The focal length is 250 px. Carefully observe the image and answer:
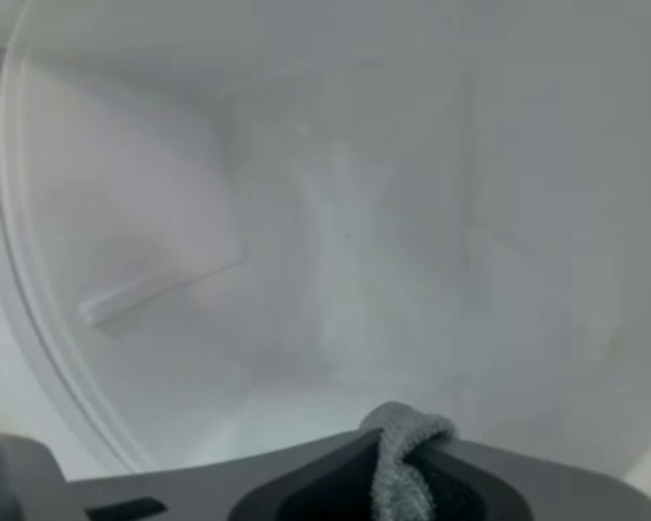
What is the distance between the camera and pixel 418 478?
63 mm

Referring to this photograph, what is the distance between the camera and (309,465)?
0.062m

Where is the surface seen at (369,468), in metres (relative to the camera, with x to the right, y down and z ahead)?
(0.012, 0.073, 0.070)

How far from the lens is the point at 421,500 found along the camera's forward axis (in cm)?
5.9

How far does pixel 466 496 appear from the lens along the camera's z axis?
0.042 meters

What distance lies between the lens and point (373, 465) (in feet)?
0.233

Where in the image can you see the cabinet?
(353, 201)

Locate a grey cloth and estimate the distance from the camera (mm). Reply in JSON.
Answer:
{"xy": [406, 468], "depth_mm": 67}

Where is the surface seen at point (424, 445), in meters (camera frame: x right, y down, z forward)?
(0.033, 0.066, 0.070)

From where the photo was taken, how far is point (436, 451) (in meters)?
0.063

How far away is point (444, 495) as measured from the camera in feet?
0.168

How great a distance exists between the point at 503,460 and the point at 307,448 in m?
0.066

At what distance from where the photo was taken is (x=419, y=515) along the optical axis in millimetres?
57
